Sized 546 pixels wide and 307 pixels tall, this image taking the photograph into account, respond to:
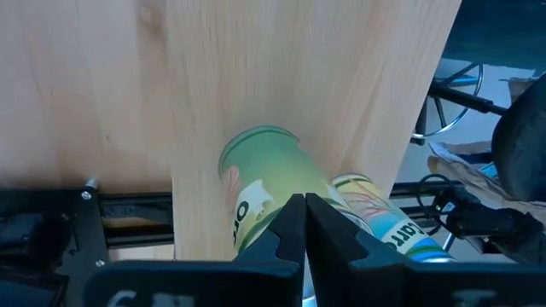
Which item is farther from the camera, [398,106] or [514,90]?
[514,90]

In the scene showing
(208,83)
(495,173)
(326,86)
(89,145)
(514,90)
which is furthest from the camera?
(514,90)

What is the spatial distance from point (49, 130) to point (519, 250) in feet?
1.99

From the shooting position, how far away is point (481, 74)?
4.065ft

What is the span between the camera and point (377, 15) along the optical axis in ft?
0.60

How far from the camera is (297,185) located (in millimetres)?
147

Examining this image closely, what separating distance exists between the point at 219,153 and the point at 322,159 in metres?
0.08

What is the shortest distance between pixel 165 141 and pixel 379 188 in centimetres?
24.7

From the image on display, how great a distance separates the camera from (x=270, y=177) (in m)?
0.15

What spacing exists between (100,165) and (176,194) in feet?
0.59

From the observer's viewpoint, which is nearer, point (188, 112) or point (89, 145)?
point (188, 112)

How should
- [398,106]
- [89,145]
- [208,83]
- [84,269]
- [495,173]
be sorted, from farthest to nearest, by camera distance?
[495,173], [84,269], [89,145], [398,106], [208,83]

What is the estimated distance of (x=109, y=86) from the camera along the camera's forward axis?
289 millimetres

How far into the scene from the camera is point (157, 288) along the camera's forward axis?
0.119ft

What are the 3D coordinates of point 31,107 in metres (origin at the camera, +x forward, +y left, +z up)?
(0.278, 0.248, 0.049)

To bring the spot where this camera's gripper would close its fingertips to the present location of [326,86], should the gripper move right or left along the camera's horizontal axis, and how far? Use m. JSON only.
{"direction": "right", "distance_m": 0.026}

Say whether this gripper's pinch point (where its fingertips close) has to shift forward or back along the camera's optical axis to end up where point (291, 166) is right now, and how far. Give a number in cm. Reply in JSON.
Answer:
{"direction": "forward", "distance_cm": 5.2}

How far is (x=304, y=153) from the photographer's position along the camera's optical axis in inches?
7.31

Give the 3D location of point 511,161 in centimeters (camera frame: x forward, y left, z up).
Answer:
(72.4, -62.6, -1.4)

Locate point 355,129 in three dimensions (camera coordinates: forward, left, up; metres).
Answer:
(0.220, -0.064, 0.022)

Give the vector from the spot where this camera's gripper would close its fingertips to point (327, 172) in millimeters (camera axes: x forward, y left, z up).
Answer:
(124, -34, 5)

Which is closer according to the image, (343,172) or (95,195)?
(343,172)

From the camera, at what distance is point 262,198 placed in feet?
0.47

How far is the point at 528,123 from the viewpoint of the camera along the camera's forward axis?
68.4cm

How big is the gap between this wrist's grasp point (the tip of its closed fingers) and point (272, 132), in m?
0.09

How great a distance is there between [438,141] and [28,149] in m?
1.49

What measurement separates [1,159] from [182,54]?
27.8 centimetres
